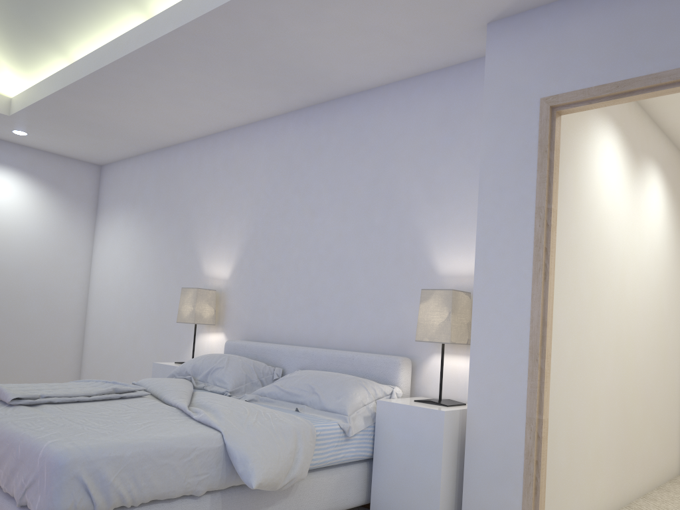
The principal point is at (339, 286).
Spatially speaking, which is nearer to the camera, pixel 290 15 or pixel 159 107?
pixel 290 15

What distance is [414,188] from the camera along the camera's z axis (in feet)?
11.4

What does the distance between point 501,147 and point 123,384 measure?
7.45 ft

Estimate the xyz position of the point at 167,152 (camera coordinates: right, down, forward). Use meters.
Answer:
(-1.58, -1.23, 5.38)

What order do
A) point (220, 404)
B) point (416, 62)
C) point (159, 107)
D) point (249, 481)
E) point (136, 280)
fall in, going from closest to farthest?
1. point (249, 481)
2. point (220, 404)
3. point (416, 62)
4. point (159, 107)
5. point (136, 280)

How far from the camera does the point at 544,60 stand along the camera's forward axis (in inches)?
106

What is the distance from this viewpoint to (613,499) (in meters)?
3.39

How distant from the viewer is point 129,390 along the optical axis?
2.98 m

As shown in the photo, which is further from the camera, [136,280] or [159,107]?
[136,280]

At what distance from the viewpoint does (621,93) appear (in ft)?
8.09

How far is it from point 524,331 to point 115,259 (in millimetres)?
4449

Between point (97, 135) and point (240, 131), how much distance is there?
1.43m

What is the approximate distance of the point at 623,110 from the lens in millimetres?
3515

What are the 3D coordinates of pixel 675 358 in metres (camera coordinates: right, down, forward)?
(2.55, 0.55, 4.47)

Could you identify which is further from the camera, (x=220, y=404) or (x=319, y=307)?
(x=319, y=307)

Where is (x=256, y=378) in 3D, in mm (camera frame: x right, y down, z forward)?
(-526, 578, 3710)

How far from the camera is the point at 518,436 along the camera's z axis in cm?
259

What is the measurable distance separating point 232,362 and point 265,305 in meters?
0.62

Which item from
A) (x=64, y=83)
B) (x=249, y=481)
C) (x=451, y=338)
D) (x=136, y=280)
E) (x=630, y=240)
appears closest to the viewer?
(x=249, y=481)

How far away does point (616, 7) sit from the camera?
8.19 feet

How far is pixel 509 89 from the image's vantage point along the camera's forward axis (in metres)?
2.79

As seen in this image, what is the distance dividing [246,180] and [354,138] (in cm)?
110

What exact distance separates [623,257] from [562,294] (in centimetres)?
95
